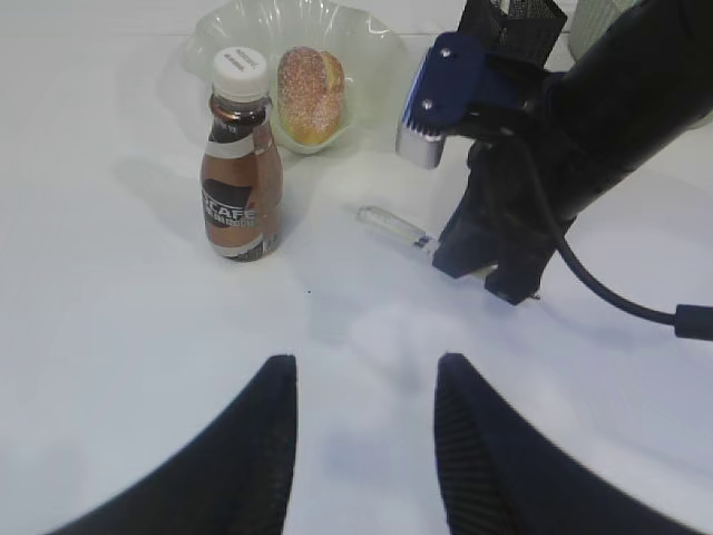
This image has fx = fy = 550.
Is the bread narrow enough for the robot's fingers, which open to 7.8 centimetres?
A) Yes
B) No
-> A)
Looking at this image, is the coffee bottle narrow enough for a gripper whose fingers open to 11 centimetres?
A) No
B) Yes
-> B)
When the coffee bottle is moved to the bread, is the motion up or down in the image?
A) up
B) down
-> A)
